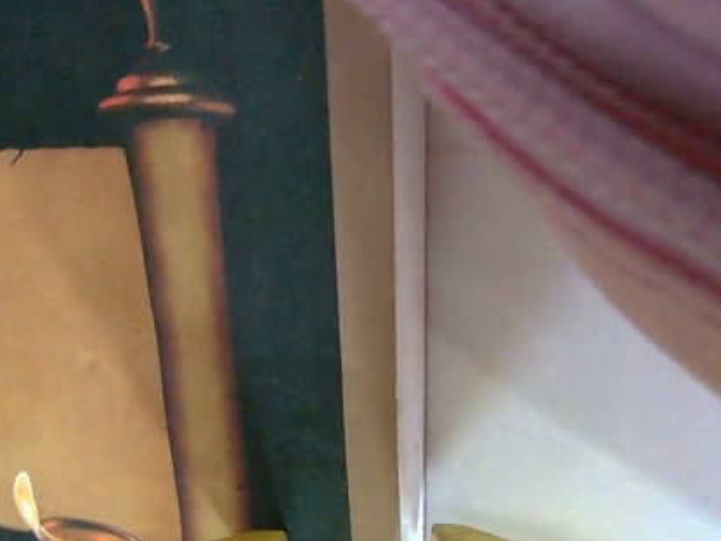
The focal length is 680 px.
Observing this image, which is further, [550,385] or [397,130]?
[550,385]

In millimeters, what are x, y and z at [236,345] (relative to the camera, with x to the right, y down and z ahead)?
(-14, 9, 77)

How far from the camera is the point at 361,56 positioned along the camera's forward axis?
66 mm

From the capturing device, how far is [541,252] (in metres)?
0.086

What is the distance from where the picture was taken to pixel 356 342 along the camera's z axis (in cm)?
7.3

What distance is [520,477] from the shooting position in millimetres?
94

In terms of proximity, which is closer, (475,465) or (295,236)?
(295,236)

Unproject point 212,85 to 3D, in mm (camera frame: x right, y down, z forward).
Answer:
(-15, -19, 71)

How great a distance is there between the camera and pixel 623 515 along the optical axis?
91 mm

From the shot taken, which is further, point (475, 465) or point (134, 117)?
point (475, 465)

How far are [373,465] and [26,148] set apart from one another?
0.055m

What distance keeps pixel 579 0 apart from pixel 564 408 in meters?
0.049

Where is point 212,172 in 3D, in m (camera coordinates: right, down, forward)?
(-0.016, -0.010, 0.073)

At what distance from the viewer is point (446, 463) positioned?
0.097m

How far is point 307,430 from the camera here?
78 mm

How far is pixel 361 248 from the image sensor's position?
70 millimetres

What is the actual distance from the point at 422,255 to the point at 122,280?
37 millimetres

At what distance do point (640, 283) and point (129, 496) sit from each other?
0.070 metres

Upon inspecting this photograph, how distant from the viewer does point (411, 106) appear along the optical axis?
0.074 m

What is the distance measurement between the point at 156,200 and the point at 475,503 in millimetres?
61
